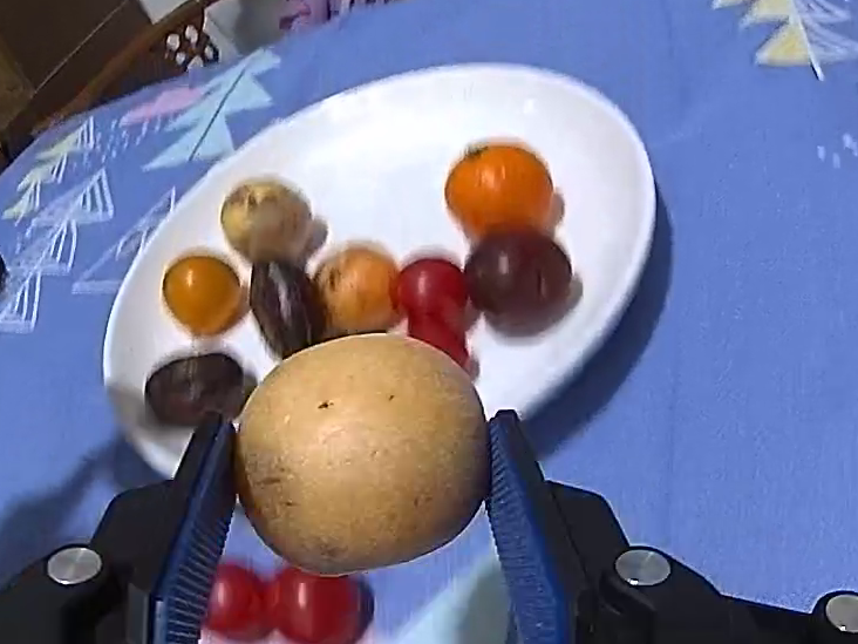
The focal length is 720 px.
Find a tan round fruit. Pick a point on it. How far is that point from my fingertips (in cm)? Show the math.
Where the fingertips would meet: pixel (368, 446), depth ≈ 12.9 cm
Tan round fruit: pixel (361, 454), depth ≈ 10.7 cm
Ahead = object depth − fingertip depth = 10.7 − 12.9 = -2.2 cm
Right of the fingertips ≈ -0.1 cm
Down from the fingertips ≈ -0.5 cm
Distance = √(ahead² + right² + down²) = √((-2.2)² + (-0.1)² + (-0.5)²) = 2.3 cm
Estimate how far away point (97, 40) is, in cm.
135.2
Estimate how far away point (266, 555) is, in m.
0.25
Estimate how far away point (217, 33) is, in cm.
152.3
